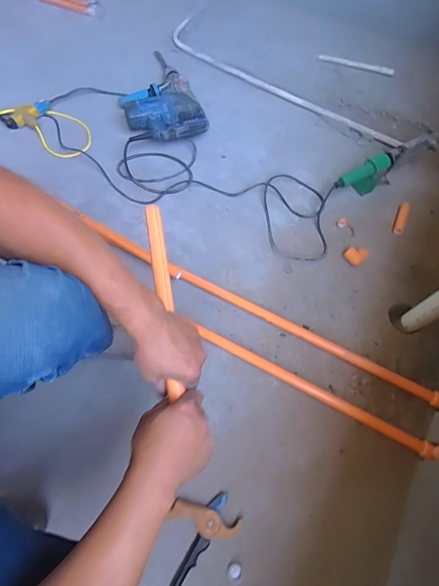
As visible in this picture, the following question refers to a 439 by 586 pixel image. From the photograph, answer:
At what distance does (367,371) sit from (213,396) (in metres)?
0.376

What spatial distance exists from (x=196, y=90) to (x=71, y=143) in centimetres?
51.3

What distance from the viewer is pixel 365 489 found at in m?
0.656

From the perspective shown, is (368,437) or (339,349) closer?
(368,437)

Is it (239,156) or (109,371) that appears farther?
(239,156)

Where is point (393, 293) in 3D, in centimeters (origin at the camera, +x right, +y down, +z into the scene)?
(48.9, 0.4, 90.2)

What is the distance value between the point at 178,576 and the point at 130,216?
874mm

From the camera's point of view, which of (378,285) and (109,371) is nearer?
(109,371)

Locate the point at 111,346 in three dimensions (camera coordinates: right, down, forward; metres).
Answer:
(-0.240, 0.119, 0.704)

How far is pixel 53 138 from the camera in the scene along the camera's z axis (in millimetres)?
1087

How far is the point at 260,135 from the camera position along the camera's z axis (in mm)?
1148

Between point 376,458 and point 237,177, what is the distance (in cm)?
88.1

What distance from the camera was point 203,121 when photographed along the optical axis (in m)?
1.068

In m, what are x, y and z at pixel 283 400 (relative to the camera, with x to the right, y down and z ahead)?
(0.150, 0.251, 0.737)

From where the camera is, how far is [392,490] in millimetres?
663

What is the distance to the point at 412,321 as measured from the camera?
2.629 ft

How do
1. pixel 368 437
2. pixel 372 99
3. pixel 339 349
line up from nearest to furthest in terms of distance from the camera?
pixel 368 437 < pixel 339 349 < pixel 372 99

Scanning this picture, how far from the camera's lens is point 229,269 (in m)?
0.897

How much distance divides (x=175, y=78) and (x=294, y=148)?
48.5cm

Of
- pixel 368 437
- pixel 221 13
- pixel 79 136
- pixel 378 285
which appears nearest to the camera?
pixel 368 437

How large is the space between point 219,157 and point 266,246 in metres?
0.387

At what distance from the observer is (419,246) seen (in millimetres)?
969

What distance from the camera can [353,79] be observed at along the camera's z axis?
131.9 centimetres
